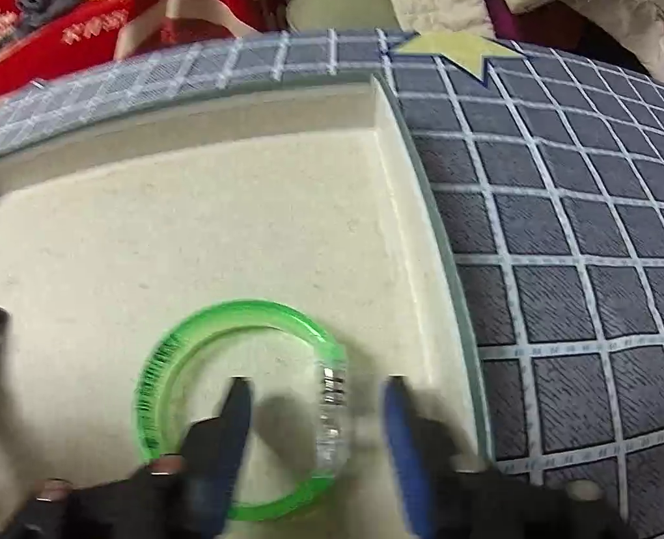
[INFO] the surface at (358,271)–the surface at (475,45) distance: 249 mm
[INFO] camera distance the surface at (475,45) minus the surface at (570,258): 119 mm
[INFO] distance between the surface at (504,264) and the surface at (208,406): 133 mm
